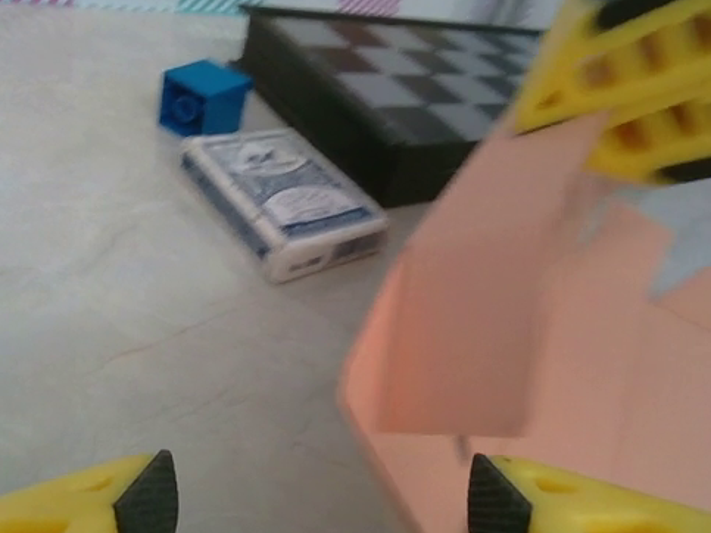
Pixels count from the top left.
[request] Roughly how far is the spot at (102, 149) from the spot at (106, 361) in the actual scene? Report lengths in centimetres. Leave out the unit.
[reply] 13.8
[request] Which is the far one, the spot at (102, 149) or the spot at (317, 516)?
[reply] spot at (102, 149)
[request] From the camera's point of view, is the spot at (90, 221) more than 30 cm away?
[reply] no
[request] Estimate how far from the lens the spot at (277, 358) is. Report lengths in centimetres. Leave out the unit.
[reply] 21.7
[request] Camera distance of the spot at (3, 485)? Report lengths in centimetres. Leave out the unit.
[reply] 15.1
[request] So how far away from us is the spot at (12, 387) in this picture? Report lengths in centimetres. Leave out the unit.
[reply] 17.4
